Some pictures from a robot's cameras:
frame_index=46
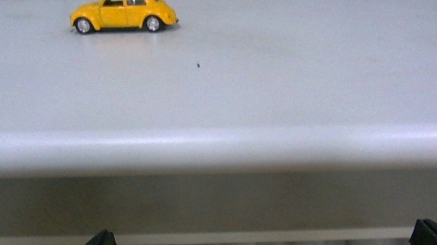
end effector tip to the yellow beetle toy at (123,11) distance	0.362 m
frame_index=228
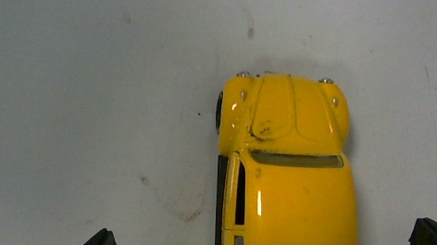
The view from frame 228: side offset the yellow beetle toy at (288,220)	right: 0.011 m
